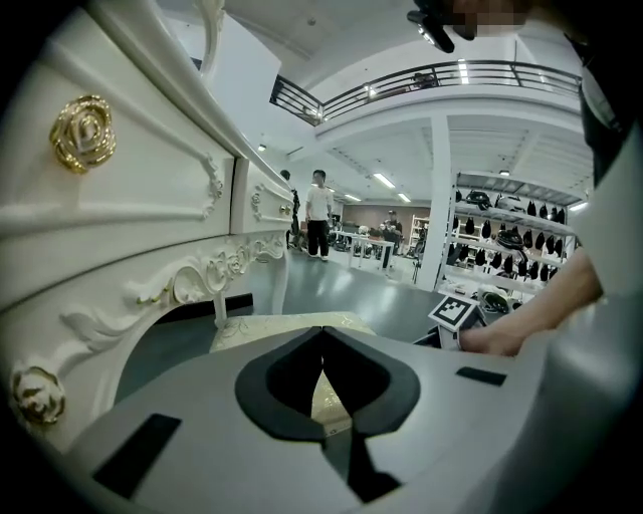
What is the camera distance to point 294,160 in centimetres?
330.0

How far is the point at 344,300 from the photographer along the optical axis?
1.293 m

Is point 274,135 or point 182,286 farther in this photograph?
point 274,135

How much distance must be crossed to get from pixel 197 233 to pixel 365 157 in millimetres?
3936

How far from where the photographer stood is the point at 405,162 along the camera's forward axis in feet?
9.441

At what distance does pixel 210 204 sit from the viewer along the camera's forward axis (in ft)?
0.509

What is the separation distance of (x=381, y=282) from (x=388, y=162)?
2984mm

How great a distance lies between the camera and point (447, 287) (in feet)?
6.174

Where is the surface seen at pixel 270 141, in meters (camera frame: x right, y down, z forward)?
(-1.047, -2.420, 2.650)

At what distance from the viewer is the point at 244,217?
0.712 ft

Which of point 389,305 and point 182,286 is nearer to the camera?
point 182,286

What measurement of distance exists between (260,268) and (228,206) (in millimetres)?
1830

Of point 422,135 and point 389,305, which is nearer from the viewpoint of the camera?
point 389,305

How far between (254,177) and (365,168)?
435.2 cm

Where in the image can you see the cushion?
(263, 327)

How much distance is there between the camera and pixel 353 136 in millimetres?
2089

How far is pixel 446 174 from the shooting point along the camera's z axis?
1243 mm

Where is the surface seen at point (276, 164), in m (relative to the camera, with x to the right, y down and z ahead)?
(-1.070, -2.249, 3.294)
